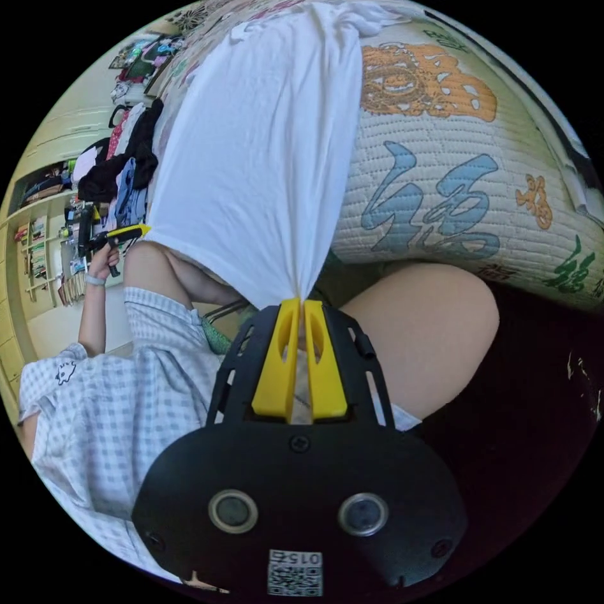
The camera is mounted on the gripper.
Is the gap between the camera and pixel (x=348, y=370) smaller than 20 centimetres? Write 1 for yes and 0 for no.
1

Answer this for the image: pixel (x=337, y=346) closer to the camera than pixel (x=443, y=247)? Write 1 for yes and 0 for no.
1

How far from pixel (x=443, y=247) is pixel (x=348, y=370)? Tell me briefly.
A string stretched from pixel (x=348, y=370) to pixel (x=443, y=247) would measure 18.7 centimetres.

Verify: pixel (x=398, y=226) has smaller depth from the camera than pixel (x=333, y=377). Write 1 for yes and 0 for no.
0

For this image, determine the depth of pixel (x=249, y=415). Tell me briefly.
Measured from the camera, pixel (x=249, y=415) is 5.8 centimetres away.

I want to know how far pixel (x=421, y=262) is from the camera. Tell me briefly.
The camera sees pixel (x=421, y=262) at a depth of 20.3 centimetres.

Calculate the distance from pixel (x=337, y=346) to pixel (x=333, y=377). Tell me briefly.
The distance separating pixel (x=337, y=346) and pixel (x=333, y=377) is roughly 1.8 centimetres.

